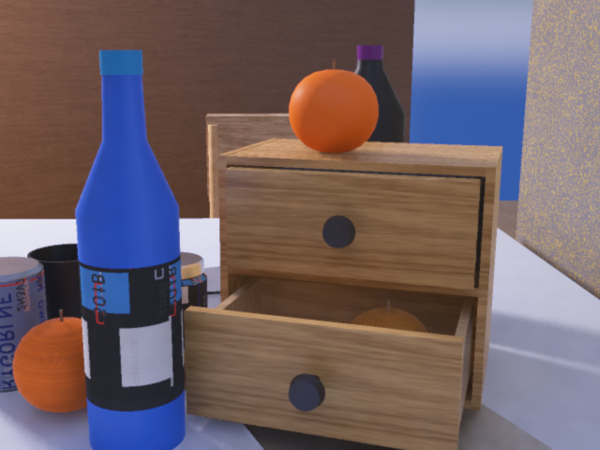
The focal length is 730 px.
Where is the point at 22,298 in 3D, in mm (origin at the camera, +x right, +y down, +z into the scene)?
(-247, 65, 647)

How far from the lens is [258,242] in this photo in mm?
652

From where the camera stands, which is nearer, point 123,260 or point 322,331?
point 123,260

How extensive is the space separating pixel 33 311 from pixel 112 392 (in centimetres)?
16.4

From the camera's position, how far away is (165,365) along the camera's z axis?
1.795 feet

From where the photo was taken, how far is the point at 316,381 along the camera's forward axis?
0.538 metres

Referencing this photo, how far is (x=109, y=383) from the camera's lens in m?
0.538

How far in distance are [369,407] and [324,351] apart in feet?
0.176

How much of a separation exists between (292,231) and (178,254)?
0.124 metres

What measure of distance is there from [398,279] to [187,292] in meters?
0.223

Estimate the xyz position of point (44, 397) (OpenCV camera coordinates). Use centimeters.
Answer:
(-20.7, 14.0, 59.0)

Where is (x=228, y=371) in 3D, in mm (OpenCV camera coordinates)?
(-57, 117, 583)

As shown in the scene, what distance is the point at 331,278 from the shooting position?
65.2cm

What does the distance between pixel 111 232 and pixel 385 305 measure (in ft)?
0.957

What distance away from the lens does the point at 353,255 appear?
628 millimetres

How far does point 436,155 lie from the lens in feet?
2.189

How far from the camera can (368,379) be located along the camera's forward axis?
549mm

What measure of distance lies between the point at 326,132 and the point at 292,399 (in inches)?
9.22

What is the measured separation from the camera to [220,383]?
0.588 meters
